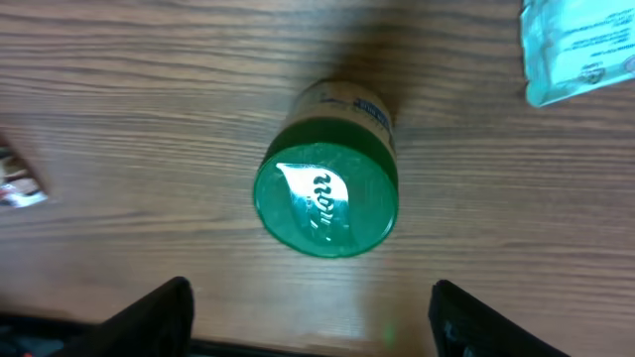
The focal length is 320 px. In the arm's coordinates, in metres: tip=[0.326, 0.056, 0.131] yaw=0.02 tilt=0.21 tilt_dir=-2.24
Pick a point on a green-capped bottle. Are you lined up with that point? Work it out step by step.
Green-capped bottle: at (324, 187)
Going straight down, the gripper lands at: (331, 192)
Error right in the picture ≈ -0.002 m
Error up in the picture ≈ 0.002 m
Picture right, in the arm's axes = (cos(yaw), sin(yaw)) = (cos(0.02), sin(0.02)) = (1.000, 0.020)
Picture up, in the arm's axes = (-sin(yaw), cos(yaw)) = (-0.020, 1.000)
Move = error right × picture right + error up × picture up = -0.002 × (1.000, 0.020) + 0.002 × (-0.020, 1.000) = (-0.002, 0.002) m
New position = tip + move = (0.326, 0.056) + (-0.002, 0.002) = (0.324, 0.058) m
Distance to move = √((-0.002)² + 0.002²) = 0.003 m
Lined up (within 0.02 m)? 0.003 < 0.02, so yes
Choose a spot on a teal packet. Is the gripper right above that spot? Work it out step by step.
Teal packet: at (576, 31)
Going straight down, the gripper lands at: (331, 192)
Error right in the picture ≈ 0.107 m
Error up in the picture ≈ 0.057 m
Picture right, in the arm's axes = (cos(yaw), sin(yaw)) = (cos(0.02), sin(0.02)) = (1.000, 0.020)
Picture up, in the arm's axes = (-sin(yaw), cos(yaw)) = (-0.020, 1.000)
Move = error right × picture right + error up × picture up = 0.107 × (1.000, 0.020) + 0.057 × (-0.020, 1.000) = (0.106, 0.059) m
New position = tip + move = (0.326, 0.056) + (0.106, 0.059) = (0.432, 0.115) m
Distance to move = √(0.106² + 0.059²) = 0.121 m
Lined up (within 0.02 m)? 0.121 ≥ 0.02, so no
